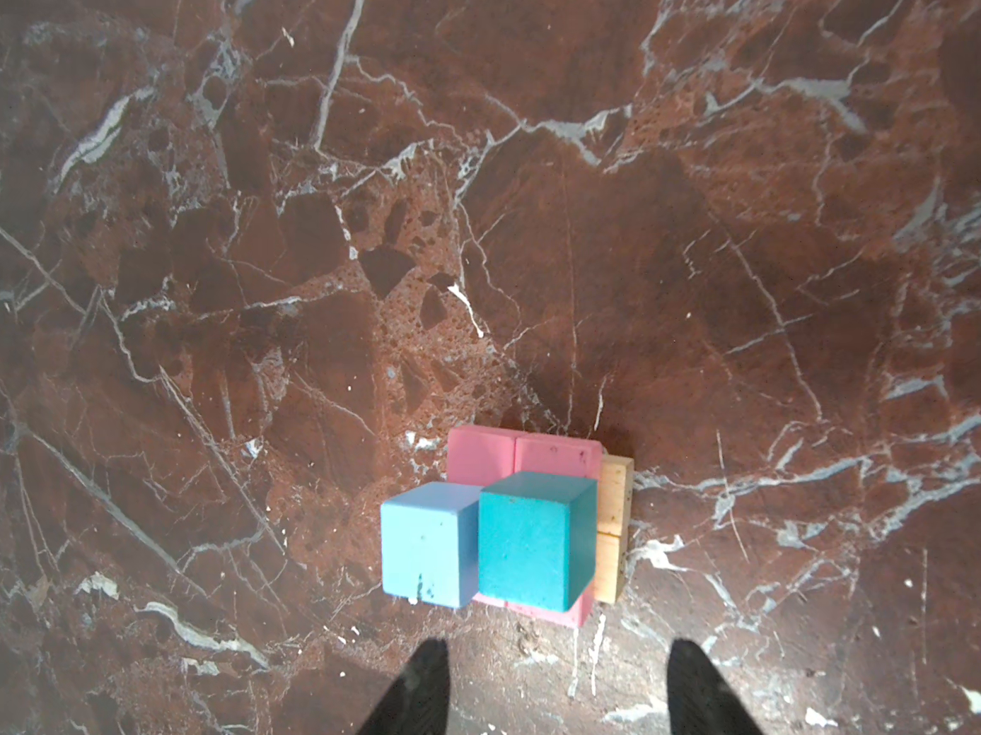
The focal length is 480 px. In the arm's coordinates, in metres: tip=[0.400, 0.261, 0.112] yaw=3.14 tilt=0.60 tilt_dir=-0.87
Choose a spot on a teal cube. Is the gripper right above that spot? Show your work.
Teal cube: pixel (538, 511)
Spot straight below the gripper: (650, 522)
Offset right in the picture ≈ -0.018 m
Offset up in the picture ≈ 0.018 m
Picture right, in the arm's axes = (cos(yaw), sin(yaw)) = (cos(3.14), sin(3.14)) = (-1.000, 0.002)
Picture up, in the arm's axes = (-sin(yaw), cos(yaw)) = (-0.002, -1.000)
Move = offset right × picture right + offset up × picture up = -0.018 × (-1.000, 0.002) + 0.018 × (-0.002, -1.000) = (0.018, -0.018) m
Goal = tip + move = (0.400, 0.261) + (0.018, -0.018) = (0.418, 0.243) m
Length of the move = √(0.018² + (-0.018)²) = 0.025 m
Lined up (within 0.02 m)? 0.025 ≥ 0.02, so no
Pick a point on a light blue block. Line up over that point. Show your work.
Light blue block: pixel (430, 519)
Spot straight below the gripper: (650, 522)
Offset right in the picture ≈ -0.055 m
Offset up in the picture ≈ 0.012 m
Picture right, in the arm's axes = (cos(yaw), sin(yaw)) = (cos(3.14), sin(3.14)) = (-1.000, 0.002)
Picture up, in the arm's axes = (-sin(yaw), cos(yaw)) = (-0.002, -1.000)
Move = offset right × picture right + offset up × picture up = -0.055 × (-1.000, 0.002) + 0.012 × (-0.002, -1.000) = (0.055, -0.012) m
Goal = tip + move = (0.400, 0.261) + (0.055, -0.012) = (0.455, 0.249) m
Length of the move = √(0.055² + (-0.012)²) = 0.056 m
Lined up already (within 0.02 m)? 0.056 ≥ 0.02, so no
